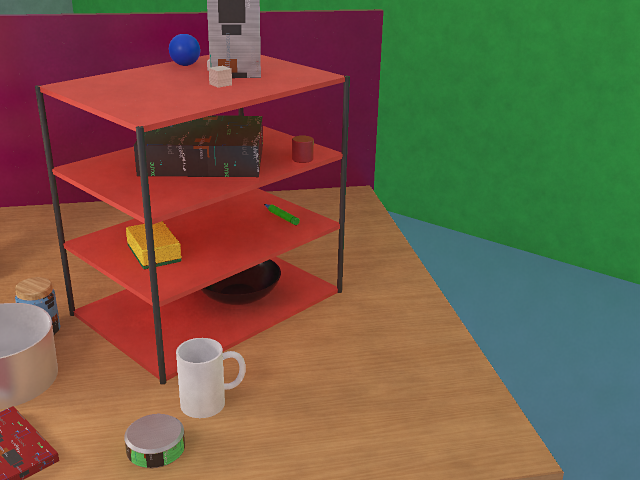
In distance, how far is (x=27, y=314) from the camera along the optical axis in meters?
1.281

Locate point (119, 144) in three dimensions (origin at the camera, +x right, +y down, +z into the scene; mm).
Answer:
(-497, -237, 1850)

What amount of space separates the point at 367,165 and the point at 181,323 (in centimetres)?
81.2

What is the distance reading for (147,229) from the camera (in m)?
1.110

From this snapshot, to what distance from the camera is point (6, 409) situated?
115.0 cm

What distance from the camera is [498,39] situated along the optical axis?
2.974m

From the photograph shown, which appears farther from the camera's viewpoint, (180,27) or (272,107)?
(272,107)

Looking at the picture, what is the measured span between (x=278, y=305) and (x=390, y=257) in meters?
0.328

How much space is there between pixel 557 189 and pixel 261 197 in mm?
1853

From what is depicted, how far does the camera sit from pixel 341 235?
1.457m

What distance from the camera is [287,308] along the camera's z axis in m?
1.441

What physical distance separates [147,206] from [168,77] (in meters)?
0.307

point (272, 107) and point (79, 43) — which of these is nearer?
point (79, 43)

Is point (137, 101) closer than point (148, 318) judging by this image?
Yes

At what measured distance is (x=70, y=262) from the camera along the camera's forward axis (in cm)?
161.0

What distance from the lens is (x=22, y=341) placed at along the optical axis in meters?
1.307

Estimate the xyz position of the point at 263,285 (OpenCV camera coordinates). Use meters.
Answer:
(-0.113, 0.091, 1.500)
